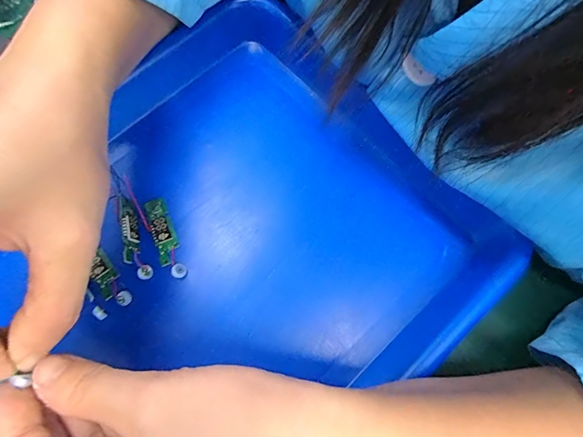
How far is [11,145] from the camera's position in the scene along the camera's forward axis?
12.0 centimetres

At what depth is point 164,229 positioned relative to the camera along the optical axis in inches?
8.75

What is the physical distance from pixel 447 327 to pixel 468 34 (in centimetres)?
13.6

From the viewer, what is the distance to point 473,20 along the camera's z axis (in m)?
0.133

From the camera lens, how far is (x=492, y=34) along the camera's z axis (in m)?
0.131

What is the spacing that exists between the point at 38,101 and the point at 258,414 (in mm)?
134

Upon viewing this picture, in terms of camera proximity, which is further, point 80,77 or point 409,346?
point 409,346

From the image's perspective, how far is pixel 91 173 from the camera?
0.142 meters

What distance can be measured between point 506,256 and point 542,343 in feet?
0.148

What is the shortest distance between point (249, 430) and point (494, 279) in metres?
0.148

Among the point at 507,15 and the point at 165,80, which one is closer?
the point at 507,15

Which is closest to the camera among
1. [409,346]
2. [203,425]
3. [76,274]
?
[203,425]

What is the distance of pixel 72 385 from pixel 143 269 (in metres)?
0.084

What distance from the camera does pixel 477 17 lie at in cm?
13.1

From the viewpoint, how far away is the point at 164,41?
0.787 feet

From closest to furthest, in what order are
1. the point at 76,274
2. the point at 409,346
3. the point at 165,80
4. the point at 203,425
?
the point at 203,425
the point at 76,274
the point at 409,346
the point at 165,80

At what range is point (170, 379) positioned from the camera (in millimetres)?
127

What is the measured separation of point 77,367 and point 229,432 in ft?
0.220

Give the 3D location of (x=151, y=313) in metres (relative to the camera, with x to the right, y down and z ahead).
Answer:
(-0.079, 0.054, 0.212)

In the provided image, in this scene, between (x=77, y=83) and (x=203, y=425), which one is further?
(x=77, y=83)

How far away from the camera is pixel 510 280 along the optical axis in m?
0.195

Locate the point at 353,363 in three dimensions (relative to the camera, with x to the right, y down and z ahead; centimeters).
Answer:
(3.5, 8.1, 20.8)

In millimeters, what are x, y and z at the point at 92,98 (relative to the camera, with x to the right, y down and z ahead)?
(-81, -49, 153)
